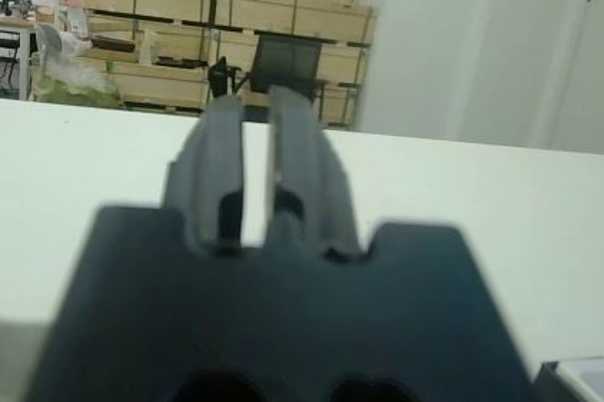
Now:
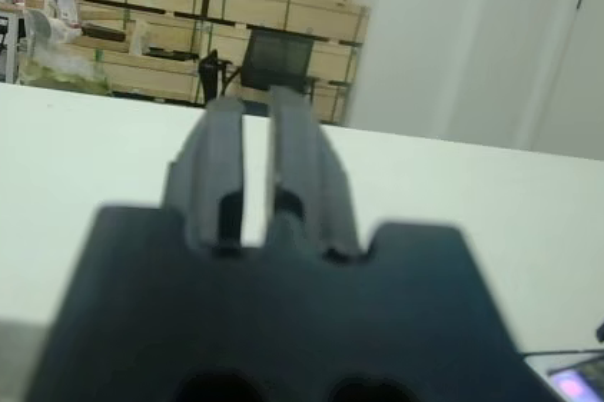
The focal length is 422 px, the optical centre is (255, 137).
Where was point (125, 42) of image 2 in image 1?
[134, 52]
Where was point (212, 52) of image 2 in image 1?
[221, 59]
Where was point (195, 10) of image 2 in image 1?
[202, 18]
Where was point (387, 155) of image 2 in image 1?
[401, 158]
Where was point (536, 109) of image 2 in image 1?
[550, 104]
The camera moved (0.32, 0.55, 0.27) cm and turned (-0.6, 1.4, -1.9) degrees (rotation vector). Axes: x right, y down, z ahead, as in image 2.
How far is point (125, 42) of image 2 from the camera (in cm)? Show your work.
Same point in image 1: (134, 52)
Lens distortion: small
With the camera's turn undone = (134, 52) rotated by (0.6, -1.4, 1.9) degrees = (125, 43)
Shift in y = 43 - 42 = 1 px, too small to triangulate
Depth ~ 292.1 cm
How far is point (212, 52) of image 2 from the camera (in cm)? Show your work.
Same point in image 1: (221, 59)
Lens distortion: small
With the camera's turn undone = (221, 59) rotated by (0.6, -1.4, 1.9) degrees = (213, 53)
Shift in x = 213 - 212 = 1 px, too small to triangulate
Depth ~ 290.3 cm
